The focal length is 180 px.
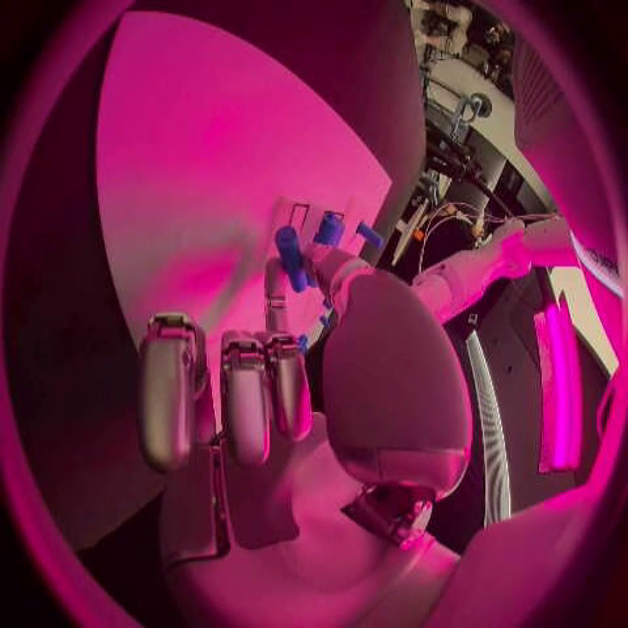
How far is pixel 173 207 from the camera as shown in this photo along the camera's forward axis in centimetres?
6.5

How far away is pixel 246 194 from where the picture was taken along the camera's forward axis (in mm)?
97

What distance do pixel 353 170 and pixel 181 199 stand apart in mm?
180

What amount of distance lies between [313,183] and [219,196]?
87 mm

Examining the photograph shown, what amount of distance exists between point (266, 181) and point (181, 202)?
0.056 metres

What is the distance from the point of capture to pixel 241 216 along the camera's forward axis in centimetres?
10.4

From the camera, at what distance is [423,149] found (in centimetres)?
35.5

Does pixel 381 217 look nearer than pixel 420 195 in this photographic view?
Yes

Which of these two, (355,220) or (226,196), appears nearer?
(226,196)

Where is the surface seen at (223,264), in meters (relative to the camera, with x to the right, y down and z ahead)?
(-0.061, -0.027, 0.112)

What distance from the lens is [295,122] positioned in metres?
0.090

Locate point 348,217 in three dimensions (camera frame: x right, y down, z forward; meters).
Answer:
(0.054, -0.107, 0.228)

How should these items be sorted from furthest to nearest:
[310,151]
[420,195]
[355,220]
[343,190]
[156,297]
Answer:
[420,195] > [355,220] > [343,190] > [310,151] > [156,297]

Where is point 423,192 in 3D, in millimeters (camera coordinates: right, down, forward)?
(960, -820, 1173)

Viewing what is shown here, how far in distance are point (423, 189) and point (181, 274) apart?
5.529 feet

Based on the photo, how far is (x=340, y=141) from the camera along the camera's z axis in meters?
0.131

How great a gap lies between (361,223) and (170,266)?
25.3 cm

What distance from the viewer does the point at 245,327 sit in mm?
174

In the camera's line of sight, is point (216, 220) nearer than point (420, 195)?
Yes

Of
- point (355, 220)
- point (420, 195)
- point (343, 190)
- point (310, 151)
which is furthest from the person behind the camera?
point (420, 195)

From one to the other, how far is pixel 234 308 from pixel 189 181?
95mm

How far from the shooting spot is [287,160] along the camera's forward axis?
0.342ft

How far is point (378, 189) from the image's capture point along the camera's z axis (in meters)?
0.260
